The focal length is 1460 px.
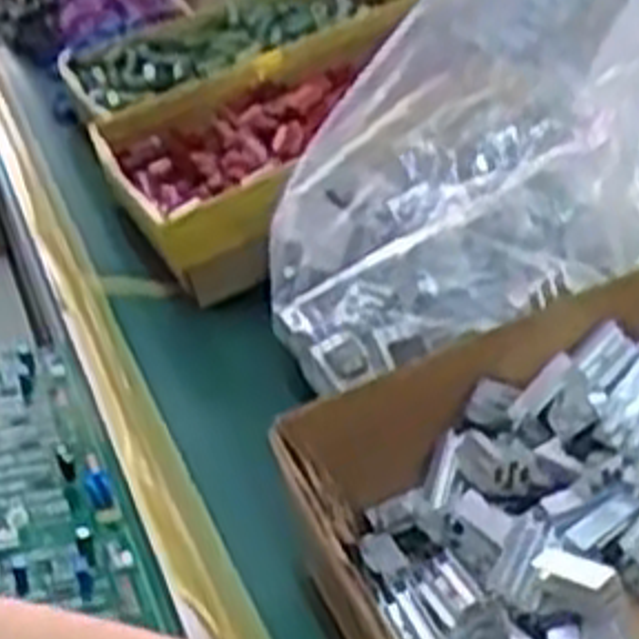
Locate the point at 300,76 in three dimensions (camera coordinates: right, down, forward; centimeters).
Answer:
(-1.1, -15.7, 97.1)

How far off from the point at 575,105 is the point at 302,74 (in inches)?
12.62

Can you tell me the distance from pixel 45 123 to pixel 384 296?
564 mm

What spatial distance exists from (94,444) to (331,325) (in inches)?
4.71

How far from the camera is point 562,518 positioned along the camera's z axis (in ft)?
1.61

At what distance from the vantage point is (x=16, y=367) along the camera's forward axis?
2.454 ft

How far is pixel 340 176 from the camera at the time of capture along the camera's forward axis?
0.70m

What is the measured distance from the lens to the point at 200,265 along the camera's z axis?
0.81m

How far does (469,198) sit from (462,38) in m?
0.07

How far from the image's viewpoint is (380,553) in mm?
525

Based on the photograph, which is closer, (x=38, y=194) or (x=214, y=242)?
(x=214, y=242)

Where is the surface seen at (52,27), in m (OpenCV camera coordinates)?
(-0.244, -0.266, 1.399)

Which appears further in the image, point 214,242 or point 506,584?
point 214,242

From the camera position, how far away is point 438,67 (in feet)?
2.27

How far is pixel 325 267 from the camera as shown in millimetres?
692

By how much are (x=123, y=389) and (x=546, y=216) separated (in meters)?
0.22

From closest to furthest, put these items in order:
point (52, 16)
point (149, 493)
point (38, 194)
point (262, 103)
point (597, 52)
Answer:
point (149, 493) < point (597, 52) < point (262, 103) < point (38, 194) < point (52, 16)

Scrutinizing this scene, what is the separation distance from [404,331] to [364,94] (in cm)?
14.3

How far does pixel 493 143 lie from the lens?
67.6 cm

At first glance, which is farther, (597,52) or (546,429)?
(597,52)

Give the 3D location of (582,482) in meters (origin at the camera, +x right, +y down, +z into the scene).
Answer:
(0.090, 0.056, 0.492)

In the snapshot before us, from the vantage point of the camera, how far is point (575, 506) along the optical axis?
0.49 meters

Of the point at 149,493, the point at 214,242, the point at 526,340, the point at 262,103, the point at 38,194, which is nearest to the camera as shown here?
the point at 526,340
